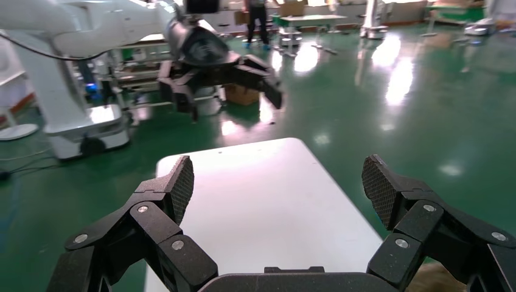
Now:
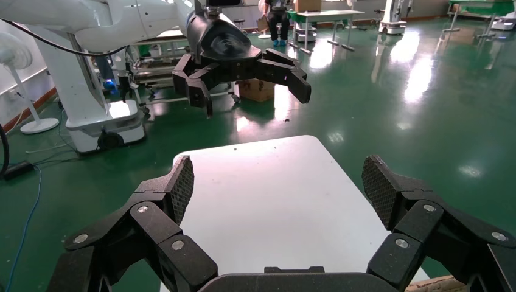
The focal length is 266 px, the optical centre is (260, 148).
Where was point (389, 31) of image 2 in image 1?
[371, 36]
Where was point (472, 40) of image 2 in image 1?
[448, 44]
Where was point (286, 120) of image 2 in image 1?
[272, 123]
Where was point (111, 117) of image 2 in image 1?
[93, 122]
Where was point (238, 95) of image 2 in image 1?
[224, 99]
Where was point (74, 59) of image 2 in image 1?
[53, 64]
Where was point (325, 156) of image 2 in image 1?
[309, 158]
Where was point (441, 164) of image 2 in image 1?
[422, 164]
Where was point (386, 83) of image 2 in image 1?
[368, 85]
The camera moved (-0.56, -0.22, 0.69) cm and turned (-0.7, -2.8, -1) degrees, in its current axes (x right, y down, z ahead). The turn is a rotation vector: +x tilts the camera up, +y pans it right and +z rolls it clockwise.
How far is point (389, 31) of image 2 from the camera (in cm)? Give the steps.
Match in image 1: (371, 36)
Lens distortion: small
With the camera's turn undone = (371, 36) rotated by (0.7, 2.8, 1) degrees = (389, 32)
Shift in y = 32 - 31 = 1 px, too small to triangulate
Depth ≈ 663.3 cm
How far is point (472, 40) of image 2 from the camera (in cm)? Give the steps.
Match in image 1: (448, 44)
Lens distortion: small
With the camera's turn undone = (448, 44) rotated by (0.7, 2.8, 1) degrees = (471, 40)
Shift in x = 471 - 472 = -1 px, too small to triangulate
Depth ≈ 547.2 cm
